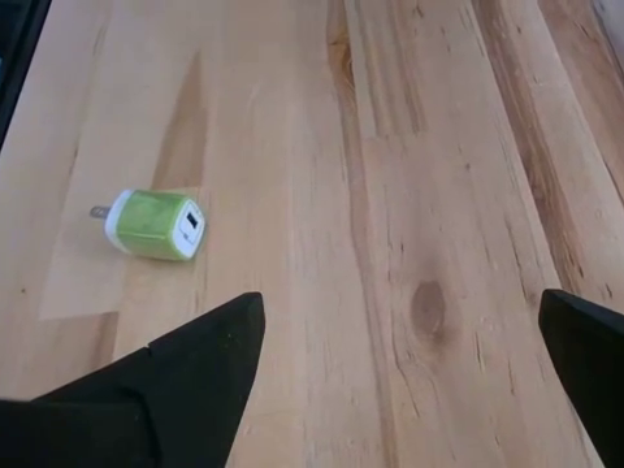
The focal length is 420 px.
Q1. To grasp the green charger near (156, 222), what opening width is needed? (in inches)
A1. I'd put it at 1.3 inches.

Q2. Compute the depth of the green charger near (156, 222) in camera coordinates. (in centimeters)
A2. I'd say 20.1 centimeters.

